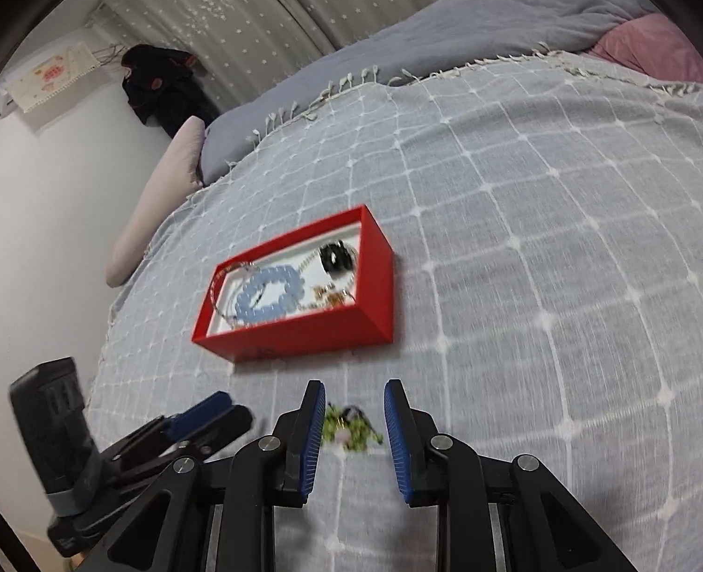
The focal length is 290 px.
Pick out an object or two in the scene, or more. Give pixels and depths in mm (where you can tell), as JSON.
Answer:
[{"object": "blue bead bracelet", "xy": [270, 297]}, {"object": "red box", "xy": [308, 330], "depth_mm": 196}, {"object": "beige pillow", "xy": [158, 206], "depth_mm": 754}]

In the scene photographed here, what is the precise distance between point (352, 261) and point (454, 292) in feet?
0.255

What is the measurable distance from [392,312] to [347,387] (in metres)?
0.065

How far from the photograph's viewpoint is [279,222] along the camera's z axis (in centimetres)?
38.3

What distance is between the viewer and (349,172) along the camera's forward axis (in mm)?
371

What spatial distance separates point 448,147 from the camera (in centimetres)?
30.1

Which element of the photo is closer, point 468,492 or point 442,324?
point 468,492

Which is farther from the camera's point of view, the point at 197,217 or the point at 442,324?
the point at 197,217

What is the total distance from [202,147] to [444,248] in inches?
38.21

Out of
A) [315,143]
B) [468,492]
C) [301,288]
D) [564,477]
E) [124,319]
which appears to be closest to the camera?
[468,492]

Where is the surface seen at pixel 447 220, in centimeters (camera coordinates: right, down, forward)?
(8.4, -5.9, 24.1)

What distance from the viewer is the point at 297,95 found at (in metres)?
0.600

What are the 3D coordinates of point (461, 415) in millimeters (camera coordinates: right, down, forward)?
(66, 76, 151)

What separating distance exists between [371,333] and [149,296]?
2.049 feet

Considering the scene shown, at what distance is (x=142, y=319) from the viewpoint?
0.531 m

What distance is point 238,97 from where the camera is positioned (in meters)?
1.805

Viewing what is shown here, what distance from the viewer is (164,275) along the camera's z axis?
0.570 meters

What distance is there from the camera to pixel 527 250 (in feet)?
0.610
